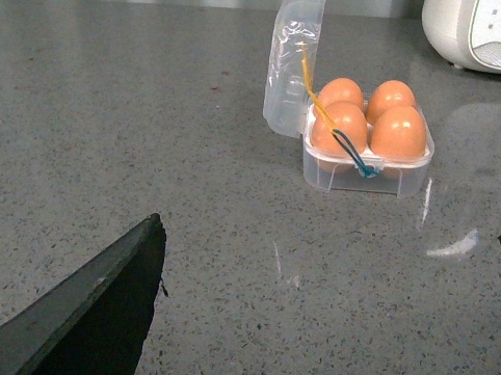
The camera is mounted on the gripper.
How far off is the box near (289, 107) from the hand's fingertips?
About 8.3 inches.

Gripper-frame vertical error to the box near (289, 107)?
Down by 2.4 inches.

